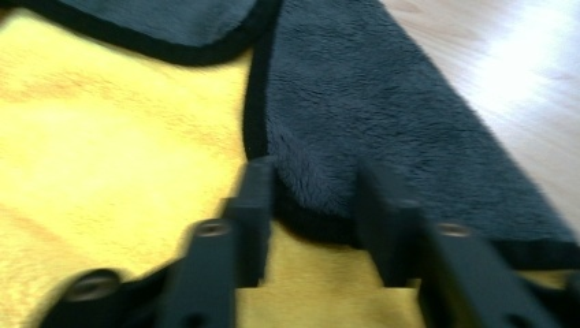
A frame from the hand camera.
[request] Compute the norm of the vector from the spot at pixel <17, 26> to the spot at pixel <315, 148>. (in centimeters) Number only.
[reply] 16.3
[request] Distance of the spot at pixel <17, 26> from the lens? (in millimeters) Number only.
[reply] 148
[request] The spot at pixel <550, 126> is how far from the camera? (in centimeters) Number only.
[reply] 13.6
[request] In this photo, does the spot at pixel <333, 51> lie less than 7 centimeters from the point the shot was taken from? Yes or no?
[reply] No.
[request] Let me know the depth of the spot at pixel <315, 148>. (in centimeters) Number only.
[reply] 10.7
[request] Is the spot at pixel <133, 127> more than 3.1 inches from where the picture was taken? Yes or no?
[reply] Yes.
